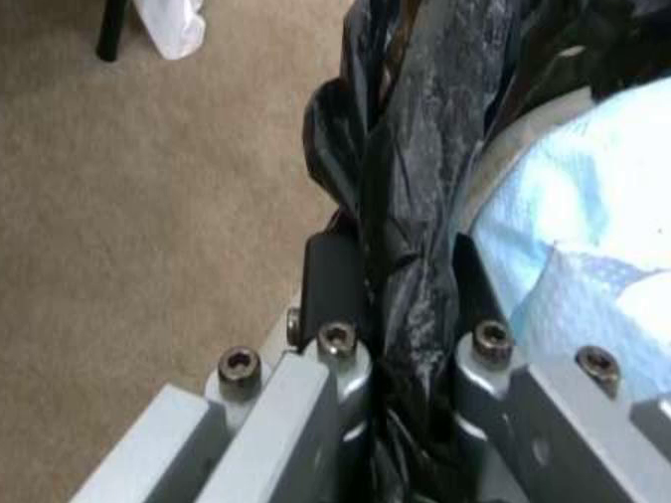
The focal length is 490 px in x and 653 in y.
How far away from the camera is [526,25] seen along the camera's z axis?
5.66 inches

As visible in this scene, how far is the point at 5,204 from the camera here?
0.51 meters

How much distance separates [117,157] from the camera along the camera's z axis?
1.958 feet

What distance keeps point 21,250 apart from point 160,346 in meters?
0.16

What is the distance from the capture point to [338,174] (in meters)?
0.13

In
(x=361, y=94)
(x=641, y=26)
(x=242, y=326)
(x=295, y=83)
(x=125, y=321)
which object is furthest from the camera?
(x=295, y=83)

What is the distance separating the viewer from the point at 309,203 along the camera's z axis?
0.74m

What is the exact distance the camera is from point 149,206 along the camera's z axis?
0.59 meters

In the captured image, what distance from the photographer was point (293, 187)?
28.89 inches

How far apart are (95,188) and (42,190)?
5.5cm

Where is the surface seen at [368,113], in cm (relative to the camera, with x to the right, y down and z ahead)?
(0.9, -2.8, 13.2)

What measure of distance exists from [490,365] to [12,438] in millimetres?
482

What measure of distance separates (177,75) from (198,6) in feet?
0.31

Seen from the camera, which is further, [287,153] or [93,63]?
[287,153]

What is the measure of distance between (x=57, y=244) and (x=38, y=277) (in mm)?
35

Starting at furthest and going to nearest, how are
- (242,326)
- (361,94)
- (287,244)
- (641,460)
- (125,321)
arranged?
(287,244) > (242,326) > (125,321) > (361,94) > (641,460)

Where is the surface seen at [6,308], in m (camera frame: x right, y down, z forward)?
(-0.321, 0.042, 0.473)

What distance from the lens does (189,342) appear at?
559 mm

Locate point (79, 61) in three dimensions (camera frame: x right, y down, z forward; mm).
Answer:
(-331, -185, 617)

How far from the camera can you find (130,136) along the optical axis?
617 millimetres

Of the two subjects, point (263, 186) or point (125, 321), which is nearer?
point (125, 321)

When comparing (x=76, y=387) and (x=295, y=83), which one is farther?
(x=295, y=83)

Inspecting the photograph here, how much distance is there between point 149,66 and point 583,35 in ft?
2.09
